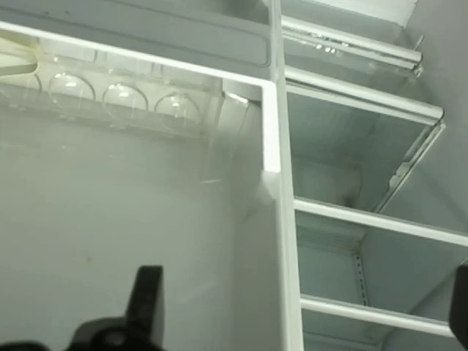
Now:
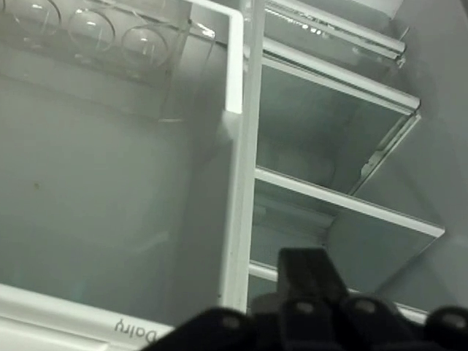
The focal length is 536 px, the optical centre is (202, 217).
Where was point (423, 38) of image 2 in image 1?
[439, 46]
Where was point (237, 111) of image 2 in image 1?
[276, 170]
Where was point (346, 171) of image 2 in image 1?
[373, 184]
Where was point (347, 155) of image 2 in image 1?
[373, 166]
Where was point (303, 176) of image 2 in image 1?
[330, 191]
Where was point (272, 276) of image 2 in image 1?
[319, 307]
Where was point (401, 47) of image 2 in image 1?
[417, 56]
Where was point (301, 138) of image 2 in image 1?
[325, 154]
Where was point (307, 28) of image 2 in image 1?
[321, 48]
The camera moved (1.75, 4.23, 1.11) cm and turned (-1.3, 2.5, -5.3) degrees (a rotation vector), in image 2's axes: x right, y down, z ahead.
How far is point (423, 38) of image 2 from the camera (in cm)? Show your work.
Same point in image 1: (439, 46)
Lens distortion: small
With the camera's turn undone = (439, 46) rotated by (1.3, -2.5, 5.3) degrees = (428, 57)
Disparity in y = 57 - 38 = 19 px
Pixels from centre = 57 - 217 = -160 px
Depth = (focal length * move down - pixels from centre * move ahead) / disparity = (536 * 4.23 - (-160) * 1.11) / 19 = (2267.28 - (-177.6)) / 19 = 2444.88 / 19 = 128.7 cm
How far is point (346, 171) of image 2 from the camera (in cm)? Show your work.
Same point in image 1: (373, 184)
Lens distortion: small
With the camera's turn undone = (373, 184) rotated by (1.3, -2.5, 5.3) degrees = (351, 187)
Disparity in y = 187 - 171 = 16 px
Pixels from centre = 187 - 217 = -30 px
Depth = (focal length * move down - pixels from centre * move ahead) / disparity = (536 * 4.23 - (-30) * 1.11) / 16 = (2267.28 - (-33.3)) / 16 = 2300.58 / 16 = 143.8 cm
